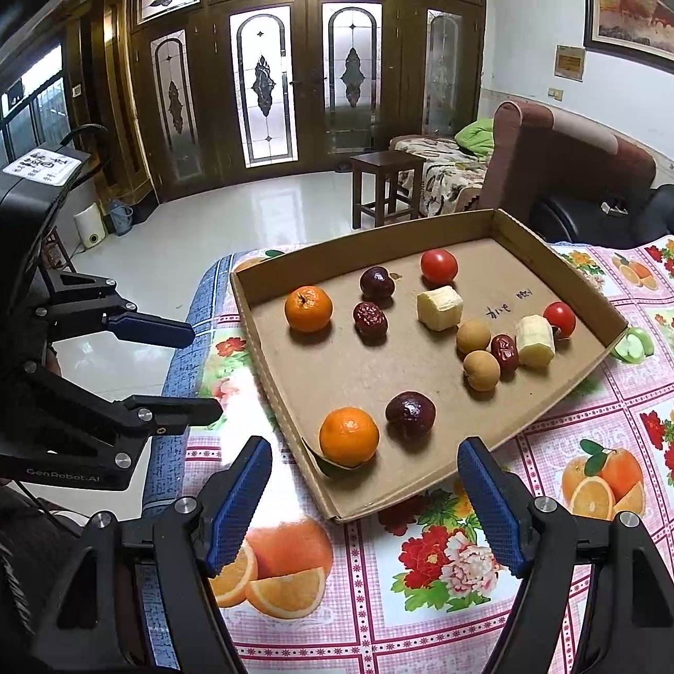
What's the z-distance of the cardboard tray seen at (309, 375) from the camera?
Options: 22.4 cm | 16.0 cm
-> 22.4 cm
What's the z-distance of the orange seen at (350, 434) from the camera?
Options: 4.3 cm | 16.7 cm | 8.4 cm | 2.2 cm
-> 16.7 cm
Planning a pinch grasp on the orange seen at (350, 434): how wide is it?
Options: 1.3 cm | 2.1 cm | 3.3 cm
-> 3.3 cm
